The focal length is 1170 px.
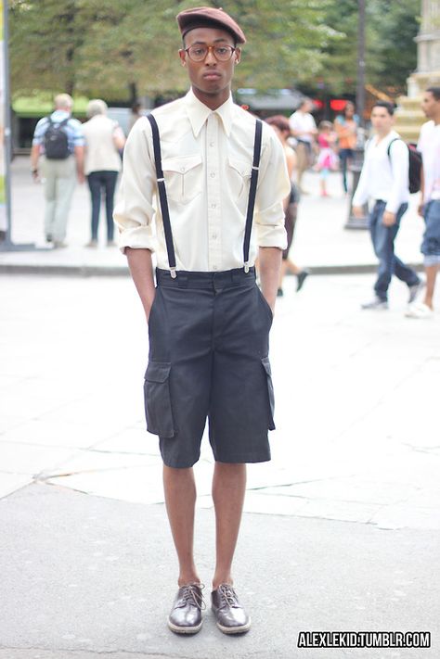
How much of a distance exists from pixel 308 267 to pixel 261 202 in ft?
31.6

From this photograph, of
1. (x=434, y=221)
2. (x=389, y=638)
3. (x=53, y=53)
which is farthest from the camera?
(x=53, y=53)

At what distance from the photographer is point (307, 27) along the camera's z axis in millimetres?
31953

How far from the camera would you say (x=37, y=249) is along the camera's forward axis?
600 inches

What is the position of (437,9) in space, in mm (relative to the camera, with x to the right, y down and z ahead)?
(6058, -8913, 32469)

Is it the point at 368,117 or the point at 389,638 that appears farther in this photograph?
the point at 368,117

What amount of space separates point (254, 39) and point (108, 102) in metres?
22.7

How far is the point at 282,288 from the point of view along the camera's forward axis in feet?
40.3

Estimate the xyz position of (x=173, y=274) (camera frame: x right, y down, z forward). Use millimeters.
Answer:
(-152, -178, 3783)

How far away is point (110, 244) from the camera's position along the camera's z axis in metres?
15.7

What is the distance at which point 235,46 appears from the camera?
3.78 m

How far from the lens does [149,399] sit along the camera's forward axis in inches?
151

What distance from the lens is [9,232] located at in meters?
15.2

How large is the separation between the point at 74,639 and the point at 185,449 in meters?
0.71

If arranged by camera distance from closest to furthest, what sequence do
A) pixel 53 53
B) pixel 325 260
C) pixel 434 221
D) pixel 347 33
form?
pixel 434 221
pixel 325 260
pixel 53 53
pixel 347 33

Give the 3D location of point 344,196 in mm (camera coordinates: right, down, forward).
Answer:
(2813, -3011, 26281)

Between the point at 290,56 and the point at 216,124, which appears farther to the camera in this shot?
the point at 290,56

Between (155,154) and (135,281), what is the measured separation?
430 millimetres

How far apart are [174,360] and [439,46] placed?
33.3m

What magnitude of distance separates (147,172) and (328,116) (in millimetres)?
59686

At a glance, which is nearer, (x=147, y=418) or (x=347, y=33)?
(x=147, y=418)

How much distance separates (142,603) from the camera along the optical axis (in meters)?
4.06

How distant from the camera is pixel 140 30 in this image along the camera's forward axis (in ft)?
97.7
